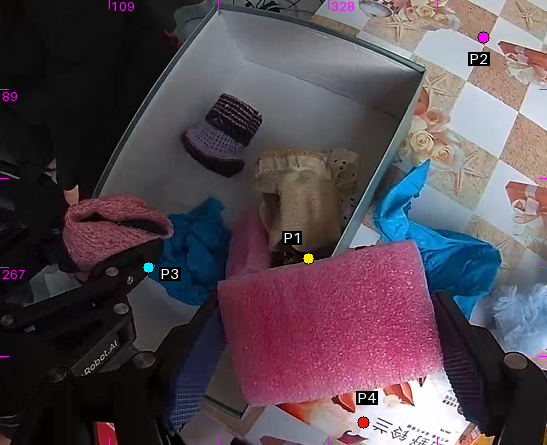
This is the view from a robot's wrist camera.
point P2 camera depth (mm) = 275
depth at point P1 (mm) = 235
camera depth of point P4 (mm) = 205
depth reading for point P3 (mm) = 180
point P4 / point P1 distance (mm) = 133
